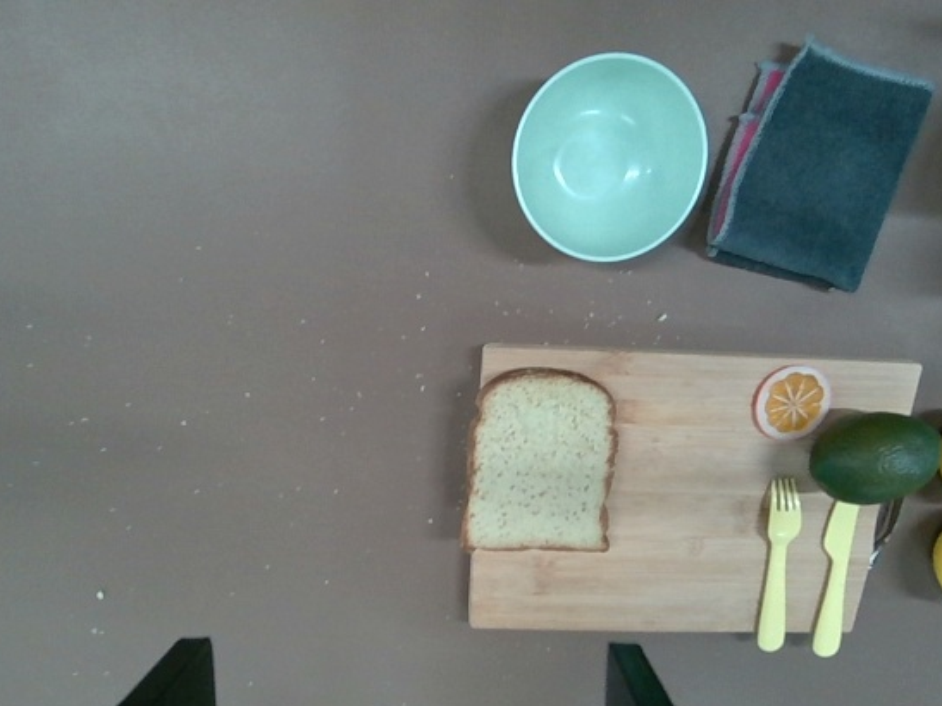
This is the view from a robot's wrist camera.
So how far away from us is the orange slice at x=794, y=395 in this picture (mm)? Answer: 493 millimetres
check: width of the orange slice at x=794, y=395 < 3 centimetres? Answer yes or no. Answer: no
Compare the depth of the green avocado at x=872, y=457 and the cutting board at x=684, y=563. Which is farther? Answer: the cutting board
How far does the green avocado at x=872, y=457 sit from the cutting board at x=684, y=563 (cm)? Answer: 16.1 centimetres
